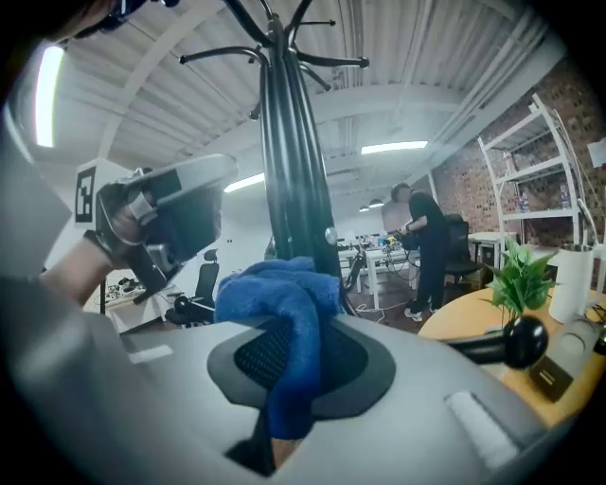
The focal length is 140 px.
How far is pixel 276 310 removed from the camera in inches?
3.59

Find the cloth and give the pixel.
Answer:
[284, 303]

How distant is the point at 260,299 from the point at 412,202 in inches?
66.19

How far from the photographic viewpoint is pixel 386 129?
6.955ft

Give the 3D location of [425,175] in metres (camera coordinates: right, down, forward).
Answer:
(3.198, -1.724, 2.967)

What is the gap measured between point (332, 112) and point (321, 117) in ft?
0.562

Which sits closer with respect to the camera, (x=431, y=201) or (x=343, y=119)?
(x=431, y=201)

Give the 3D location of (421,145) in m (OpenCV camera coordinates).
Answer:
(1.944, -1.592, 1.737)

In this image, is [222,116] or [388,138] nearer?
[222,116]

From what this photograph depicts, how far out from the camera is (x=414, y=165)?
3176 millimetres

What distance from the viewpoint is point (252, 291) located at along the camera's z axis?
0.321ft

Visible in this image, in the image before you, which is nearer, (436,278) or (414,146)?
(436,278)

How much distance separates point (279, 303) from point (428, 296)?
1.991 meters

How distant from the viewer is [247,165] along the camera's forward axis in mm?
2871

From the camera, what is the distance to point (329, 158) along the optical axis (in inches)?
127.42

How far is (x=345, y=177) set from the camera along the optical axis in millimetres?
3827

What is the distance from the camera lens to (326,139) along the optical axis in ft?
8.127

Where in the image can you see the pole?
(294, 170)

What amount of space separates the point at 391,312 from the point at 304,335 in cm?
210.4
